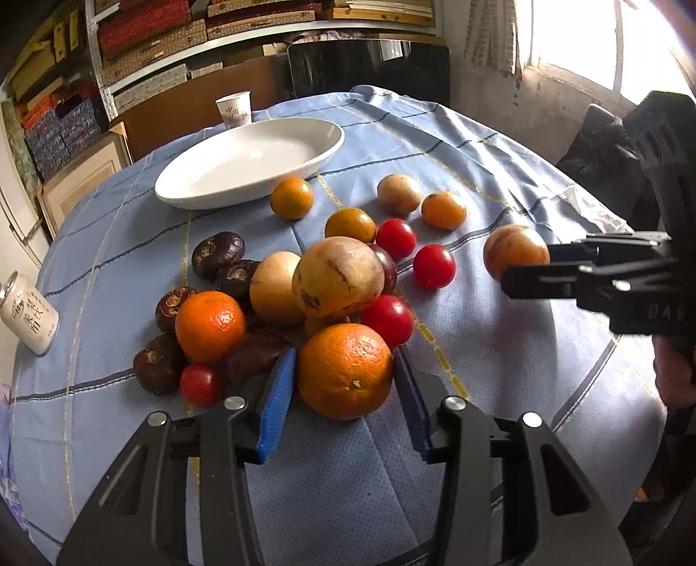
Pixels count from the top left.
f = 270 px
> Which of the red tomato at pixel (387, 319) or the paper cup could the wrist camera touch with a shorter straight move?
The red tomato
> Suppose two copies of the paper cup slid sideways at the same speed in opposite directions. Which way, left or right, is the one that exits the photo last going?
Right
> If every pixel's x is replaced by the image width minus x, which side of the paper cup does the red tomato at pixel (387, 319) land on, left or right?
Left
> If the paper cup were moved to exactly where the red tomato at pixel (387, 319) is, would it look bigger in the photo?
Yes
